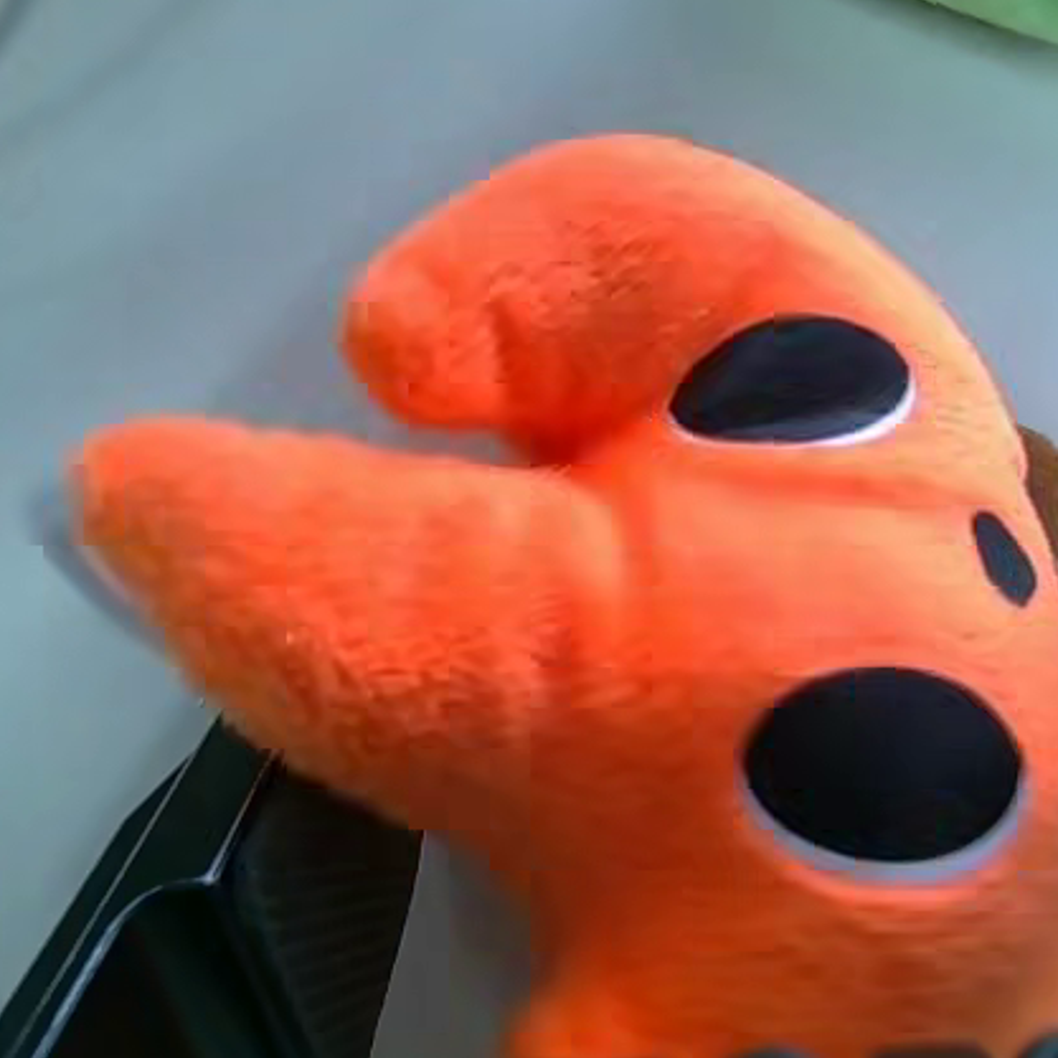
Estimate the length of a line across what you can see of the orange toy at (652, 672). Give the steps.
Actual span ≈ 5.5 cm
Edges: (450, 837), (998, 392)
Span in the image = √((998 - 450)² + (837 - 392)²) = 706 px
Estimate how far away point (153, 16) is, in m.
0.14
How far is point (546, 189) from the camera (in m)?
0.09
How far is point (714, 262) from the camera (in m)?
0.08
